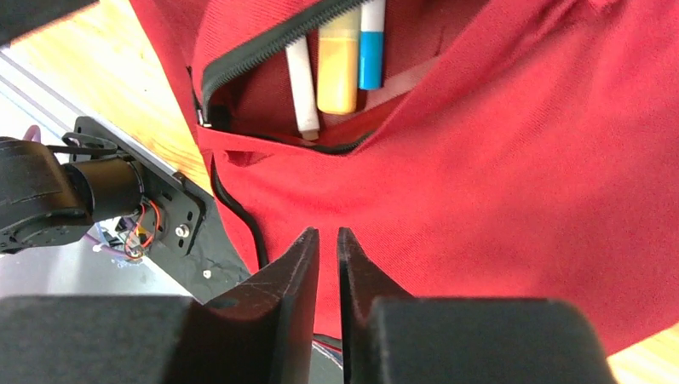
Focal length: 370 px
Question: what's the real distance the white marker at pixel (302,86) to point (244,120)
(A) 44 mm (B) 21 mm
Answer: (A) 44 mm

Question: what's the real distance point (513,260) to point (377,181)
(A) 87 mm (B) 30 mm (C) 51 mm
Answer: (A) 87 mm

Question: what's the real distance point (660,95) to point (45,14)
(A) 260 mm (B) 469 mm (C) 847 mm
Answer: (A) 260 mm

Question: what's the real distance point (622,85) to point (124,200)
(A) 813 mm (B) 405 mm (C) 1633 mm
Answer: (B) 405 mm

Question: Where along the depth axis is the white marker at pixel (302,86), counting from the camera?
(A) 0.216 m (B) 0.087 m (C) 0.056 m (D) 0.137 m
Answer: (A) 0.216 m

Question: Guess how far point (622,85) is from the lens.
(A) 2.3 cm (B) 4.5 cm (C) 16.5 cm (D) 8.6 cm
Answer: (C) 16.5 cm

